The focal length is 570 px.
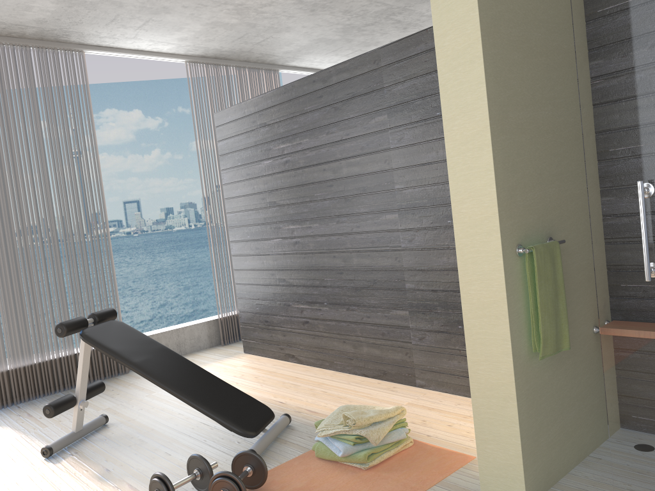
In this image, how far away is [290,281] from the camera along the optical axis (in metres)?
4.45

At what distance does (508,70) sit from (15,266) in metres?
3.84

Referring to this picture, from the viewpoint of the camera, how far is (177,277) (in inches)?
1311

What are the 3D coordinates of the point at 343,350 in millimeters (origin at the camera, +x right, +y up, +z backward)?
(113, -755, -4093)

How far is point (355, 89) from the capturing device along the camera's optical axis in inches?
145

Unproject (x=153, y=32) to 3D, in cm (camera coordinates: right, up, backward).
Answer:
(-140, 171, -455)

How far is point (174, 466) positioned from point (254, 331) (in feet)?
6.93

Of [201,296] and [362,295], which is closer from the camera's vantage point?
[362,295]

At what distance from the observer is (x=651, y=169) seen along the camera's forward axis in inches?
66.0

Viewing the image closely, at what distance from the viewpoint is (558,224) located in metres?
2.34

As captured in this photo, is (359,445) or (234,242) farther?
(234,242)

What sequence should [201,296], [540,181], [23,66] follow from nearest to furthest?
[540,181] → [23,66] → [201,296]

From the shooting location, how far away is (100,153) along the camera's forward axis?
32167 millimetres

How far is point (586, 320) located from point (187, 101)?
3312cm

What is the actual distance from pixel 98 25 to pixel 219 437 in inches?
124

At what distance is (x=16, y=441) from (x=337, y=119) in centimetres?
288

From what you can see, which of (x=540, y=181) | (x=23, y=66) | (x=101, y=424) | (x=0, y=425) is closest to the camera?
(x=540, y=181)

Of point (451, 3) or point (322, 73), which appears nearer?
point (451, 3)

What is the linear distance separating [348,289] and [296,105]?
1390mm

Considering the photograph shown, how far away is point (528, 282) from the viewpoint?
2.11m

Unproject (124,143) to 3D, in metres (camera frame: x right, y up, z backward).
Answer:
(-11.61, 5.83, -32.43)

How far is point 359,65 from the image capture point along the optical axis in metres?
3.63

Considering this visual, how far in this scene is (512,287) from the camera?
6.85ft
